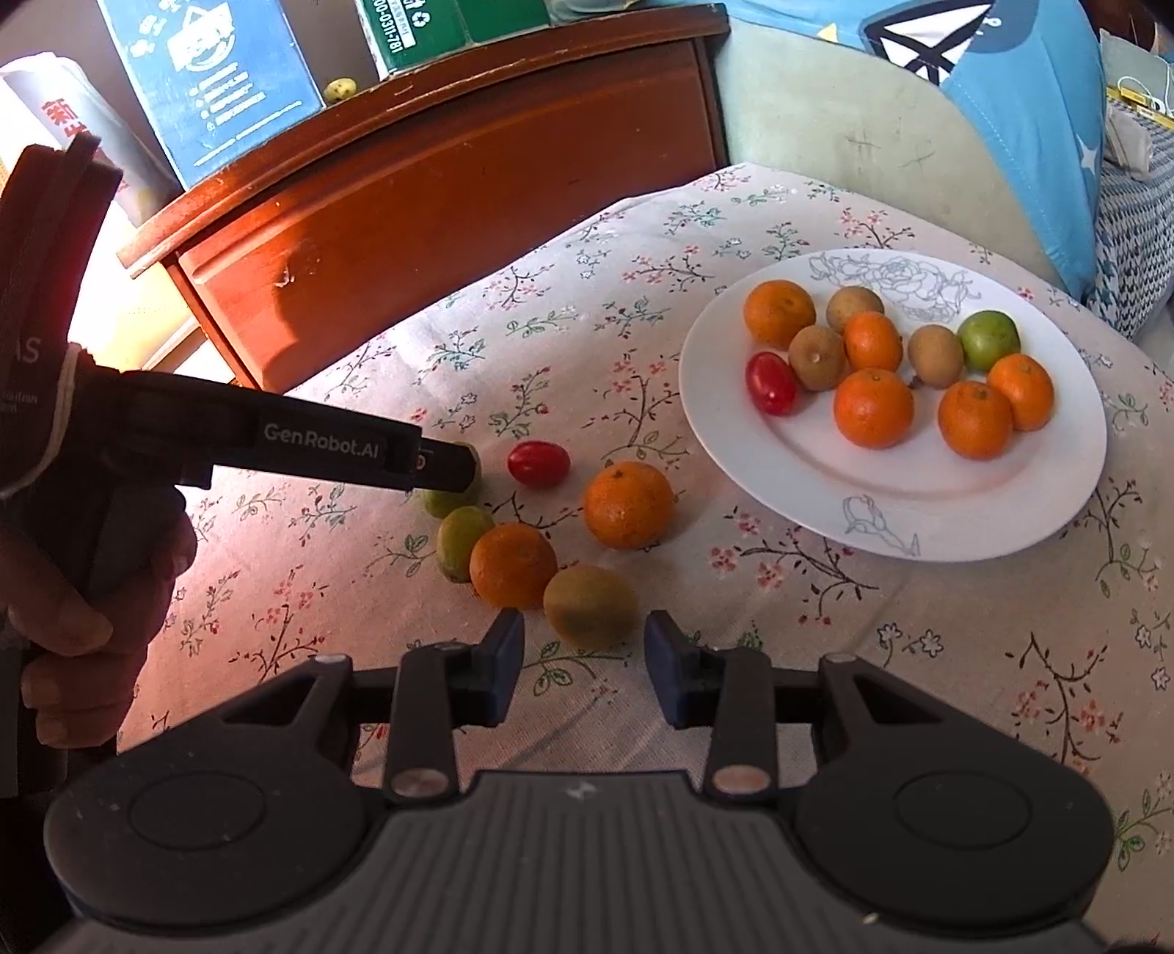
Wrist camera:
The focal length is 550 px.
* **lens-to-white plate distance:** 17 centimetres
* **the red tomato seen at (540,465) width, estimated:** 3 centimetres
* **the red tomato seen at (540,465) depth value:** 23 centimetres
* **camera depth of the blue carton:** 26 centimetres
